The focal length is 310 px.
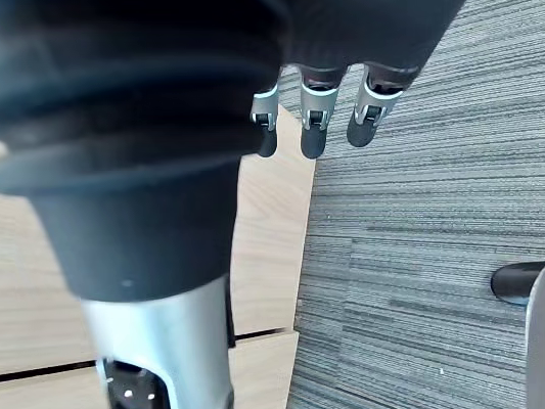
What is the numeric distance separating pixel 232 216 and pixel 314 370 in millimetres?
722

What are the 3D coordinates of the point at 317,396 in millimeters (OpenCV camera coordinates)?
(99, 423, 651)

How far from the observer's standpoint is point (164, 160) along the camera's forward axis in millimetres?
46

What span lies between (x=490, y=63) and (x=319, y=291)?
0.576 meters

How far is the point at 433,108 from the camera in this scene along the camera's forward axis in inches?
26.44

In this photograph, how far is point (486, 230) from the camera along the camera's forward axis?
0.561m

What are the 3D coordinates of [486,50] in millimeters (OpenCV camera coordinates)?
(420, -301, 637)

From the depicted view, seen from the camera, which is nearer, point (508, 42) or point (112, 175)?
point (112, 175)

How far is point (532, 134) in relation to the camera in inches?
22.03

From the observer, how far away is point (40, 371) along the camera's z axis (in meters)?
0.290

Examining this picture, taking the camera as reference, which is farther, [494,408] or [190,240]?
[494,408]

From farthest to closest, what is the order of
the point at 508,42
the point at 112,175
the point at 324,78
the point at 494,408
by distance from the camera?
the point at 508,42
the point at 494,408
the point at 324,78
the point at 112,175

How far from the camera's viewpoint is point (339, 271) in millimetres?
697

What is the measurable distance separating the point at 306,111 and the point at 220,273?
12.4cm

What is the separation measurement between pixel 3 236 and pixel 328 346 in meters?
0.610

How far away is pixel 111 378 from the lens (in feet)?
0.179

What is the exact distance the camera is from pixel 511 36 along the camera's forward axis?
24.28 inches

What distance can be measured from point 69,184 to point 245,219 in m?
0.522

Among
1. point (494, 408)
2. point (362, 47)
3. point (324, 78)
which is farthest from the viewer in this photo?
point (494, 408)

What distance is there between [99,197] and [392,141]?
734mm

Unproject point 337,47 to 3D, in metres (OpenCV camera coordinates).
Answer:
(0.016, -0.038, 0.078)

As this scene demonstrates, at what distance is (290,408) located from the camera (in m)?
0.678

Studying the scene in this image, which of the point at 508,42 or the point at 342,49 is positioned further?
the point at 508,42
